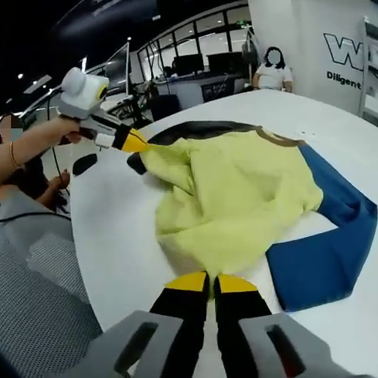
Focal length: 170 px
How far is the blue template at <327, 244> to the surface at <172, 202> in inches? Answer in JSON. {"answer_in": 9.2}
How far is the surface at <299, 178> to the surface at <195, 87> in inches? Answer in JSON. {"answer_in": 82.1}
How far is the surface at <147, 110> to the surface at <324, 128> in inches? Answer in JSON. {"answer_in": 156.4}
How far is the surface at <195, 94> to the surface at <152, 246> in inches? Answer in JSON. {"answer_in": 86.0}
The surface at <195, 94> nearer to the lens than the blue template at <327, 244>? Answer in JSON. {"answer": false}
distance camera the surface at <147, 110>
Report lengths in inches. Answer in JSON. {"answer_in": 143.3}
